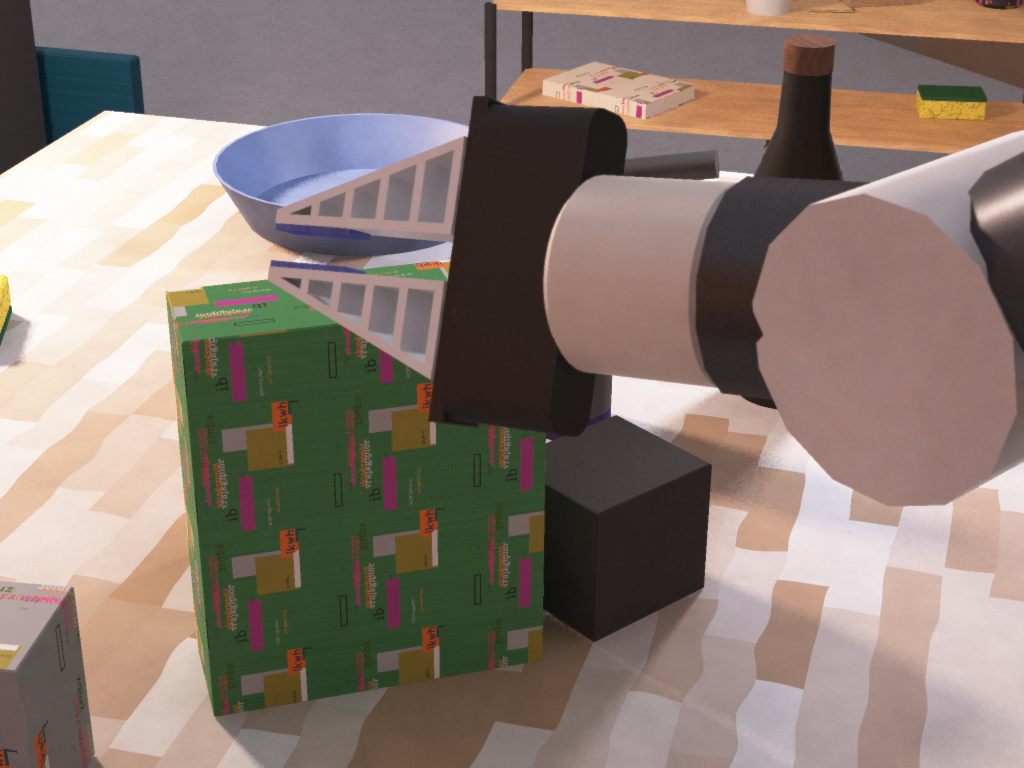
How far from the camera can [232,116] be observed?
4174mm

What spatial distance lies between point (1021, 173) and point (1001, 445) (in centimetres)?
6.6

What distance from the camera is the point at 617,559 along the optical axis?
86.6 centimetres

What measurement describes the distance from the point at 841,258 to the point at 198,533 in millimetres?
413

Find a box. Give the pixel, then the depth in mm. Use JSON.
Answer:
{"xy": [621, 526], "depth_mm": 859}

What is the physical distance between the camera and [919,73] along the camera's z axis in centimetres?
453.1

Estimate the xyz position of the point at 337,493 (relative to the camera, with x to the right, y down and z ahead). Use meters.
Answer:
(-0.079, 0.050, 0.788)

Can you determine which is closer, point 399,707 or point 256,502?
point 256,502

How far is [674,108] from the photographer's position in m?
2.606

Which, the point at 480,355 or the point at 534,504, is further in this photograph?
the point at 534,504

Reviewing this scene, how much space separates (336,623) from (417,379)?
12.9 cm

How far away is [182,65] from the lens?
14.957ft

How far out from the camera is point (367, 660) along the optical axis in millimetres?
833

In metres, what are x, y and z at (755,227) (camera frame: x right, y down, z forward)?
(0.067, -0.043, 0.476)

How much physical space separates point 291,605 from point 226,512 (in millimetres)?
60

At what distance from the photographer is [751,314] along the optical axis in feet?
1.552

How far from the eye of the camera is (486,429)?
0.796 m

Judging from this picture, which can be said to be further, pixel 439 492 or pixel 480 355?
pixel 439 492
